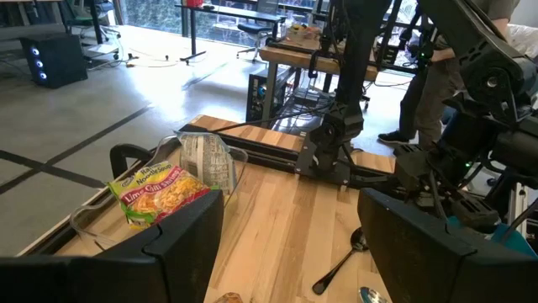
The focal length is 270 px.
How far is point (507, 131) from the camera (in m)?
0.346
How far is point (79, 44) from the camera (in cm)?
313.0
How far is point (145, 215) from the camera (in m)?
0.372
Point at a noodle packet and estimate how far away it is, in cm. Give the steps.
Pixel: (154, 193)
Edge pixels: (122, 208), (187, 172)
Apparent size = √((187 - 122)² + (208 - 172)²) = 74 px
Real size ≈ 11.3 cm
Depth = focal length × real size / apparent size = 270 × 11.3 / 74 = 41.2 cm
